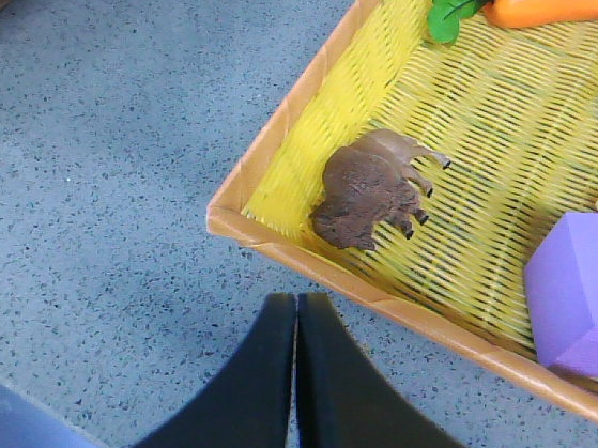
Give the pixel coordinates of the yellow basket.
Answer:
(278, 238)

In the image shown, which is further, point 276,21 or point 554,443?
point 276,21

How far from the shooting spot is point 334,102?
288 millimetres

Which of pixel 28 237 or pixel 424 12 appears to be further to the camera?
pixel 424 12

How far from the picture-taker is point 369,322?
29.1 centimetres

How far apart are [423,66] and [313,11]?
97 millimetres

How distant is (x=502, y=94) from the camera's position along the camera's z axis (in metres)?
0.36

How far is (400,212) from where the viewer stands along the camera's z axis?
0.29m

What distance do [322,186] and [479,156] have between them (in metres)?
0.11

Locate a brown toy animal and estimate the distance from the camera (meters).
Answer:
(372, 188), 0.277 meters

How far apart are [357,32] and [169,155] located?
0.448ft

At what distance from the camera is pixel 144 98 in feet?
1.14

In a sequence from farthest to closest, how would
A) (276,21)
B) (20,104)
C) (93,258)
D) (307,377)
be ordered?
(276,21) → (20,104) → (93,258) → (307,377)

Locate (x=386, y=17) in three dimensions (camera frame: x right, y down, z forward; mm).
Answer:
(53, -125, 315)

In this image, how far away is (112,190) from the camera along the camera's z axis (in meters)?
0.32

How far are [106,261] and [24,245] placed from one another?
0.05 meters

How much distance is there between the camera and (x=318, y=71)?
26.9 centimetres

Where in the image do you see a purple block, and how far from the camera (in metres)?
(588, 295), 0.230 metres

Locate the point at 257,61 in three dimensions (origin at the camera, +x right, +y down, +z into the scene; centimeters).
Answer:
(-3.0, -11.6, 37.1)

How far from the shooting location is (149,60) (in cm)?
36.3
